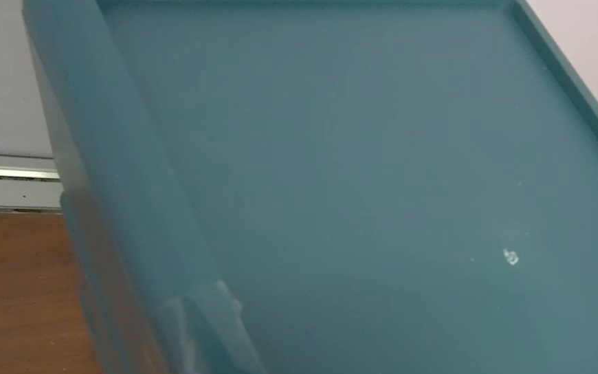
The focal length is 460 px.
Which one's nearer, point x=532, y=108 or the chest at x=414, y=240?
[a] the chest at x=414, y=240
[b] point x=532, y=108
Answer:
a
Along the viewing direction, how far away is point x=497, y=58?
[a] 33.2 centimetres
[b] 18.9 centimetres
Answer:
b
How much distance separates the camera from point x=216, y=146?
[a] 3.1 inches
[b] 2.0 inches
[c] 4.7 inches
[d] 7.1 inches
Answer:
c
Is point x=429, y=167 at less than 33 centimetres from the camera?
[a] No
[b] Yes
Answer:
b
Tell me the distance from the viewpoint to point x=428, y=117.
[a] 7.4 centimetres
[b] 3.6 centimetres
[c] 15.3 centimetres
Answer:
c
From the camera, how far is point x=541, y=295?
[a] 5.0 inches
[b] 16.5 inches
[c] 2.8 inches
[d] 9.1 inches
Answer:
a
